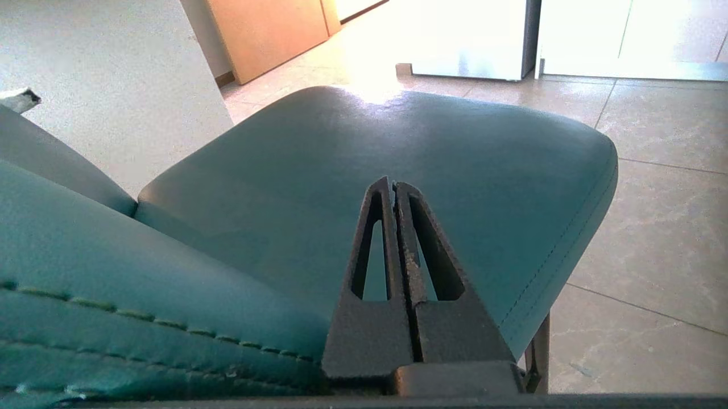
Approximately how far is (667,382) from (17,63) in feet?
5.202

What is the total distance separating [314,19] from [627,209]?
2.579 m

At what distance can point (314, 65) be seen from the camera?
8.316ft

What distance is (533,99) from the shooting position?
1.601 meters

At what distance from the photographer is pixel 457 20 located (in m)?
1.790

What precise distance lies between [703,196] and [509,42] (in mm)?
1054

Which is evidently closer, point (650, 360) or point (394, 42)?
point (650, 360)

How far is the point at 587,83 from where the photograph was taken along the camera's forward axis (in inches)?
63.73

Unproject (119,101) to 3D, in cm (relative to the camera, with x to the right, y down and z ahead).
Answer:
(-73.6, -30.8, 106.3)

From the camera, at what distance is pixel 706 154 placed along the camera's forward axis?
43.64 inches

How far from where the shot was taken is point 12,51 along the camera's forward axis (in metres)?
0.863

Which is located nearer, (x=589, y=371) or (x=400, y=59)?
(x=589, y=371)

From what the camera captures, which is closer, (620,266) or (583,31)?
(620,266)

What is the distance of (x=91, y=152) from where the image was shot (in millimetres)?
1055

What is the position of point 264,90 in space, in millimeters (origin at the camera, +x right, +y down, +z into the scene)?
(-666, -742, 2333)

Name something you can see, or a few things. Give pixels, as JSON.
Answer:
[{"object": "seat", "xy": [397, 130]}]

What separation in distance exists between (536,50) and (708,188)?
1.053 meters

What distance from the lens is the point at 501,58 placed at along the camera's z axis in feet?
5.810
